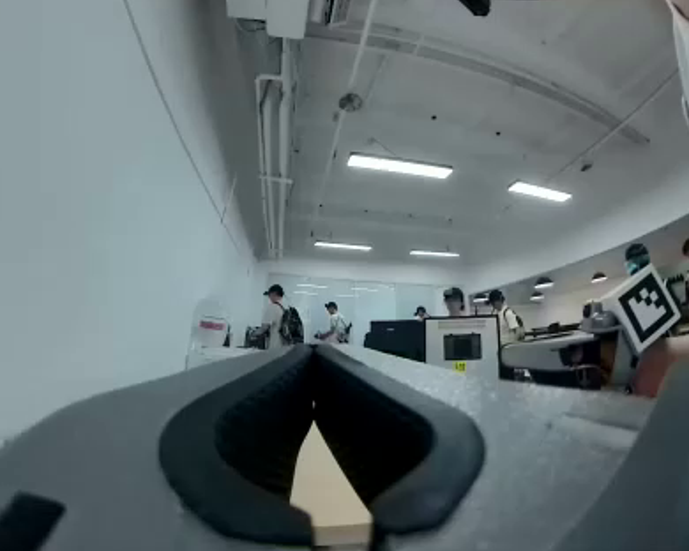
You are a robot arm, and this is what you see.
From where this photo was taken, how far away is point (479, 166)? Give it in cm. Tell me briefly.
Roughly 396 cm.

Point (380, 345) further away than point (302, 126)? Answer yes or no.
no

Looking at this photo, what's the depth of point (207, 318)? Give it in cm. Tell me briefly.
216 cm or so.

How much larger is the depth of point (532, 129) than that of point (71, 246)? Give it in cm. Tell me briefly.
Roughly 237 cm.

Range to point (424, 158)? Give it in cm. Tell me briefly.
Close to 381 cm.

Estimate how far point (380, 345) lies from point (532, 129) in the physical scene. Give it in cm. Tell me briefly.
Roughly 354 cm in a straight line.

